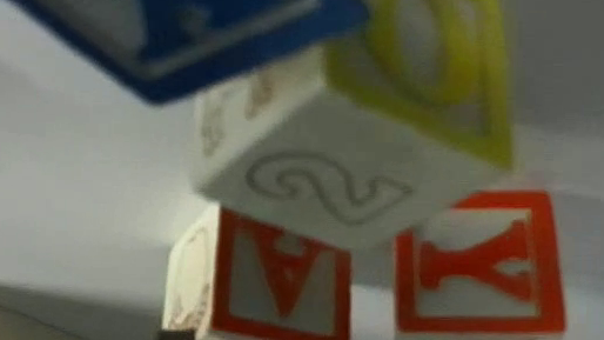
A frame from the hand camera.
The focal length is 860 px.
How far back from the lens is the yellow-faced block @ <355, 135> (millimeters)?
101
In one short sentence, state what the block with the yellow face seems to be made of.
It seems to be made of painted wood.
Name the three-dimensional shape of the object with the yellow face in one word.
Cube
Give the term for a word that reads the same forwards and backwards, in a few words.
A palindrome
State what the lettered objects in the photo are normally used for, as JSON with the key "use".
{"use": "playing, stacking and learning letters"}
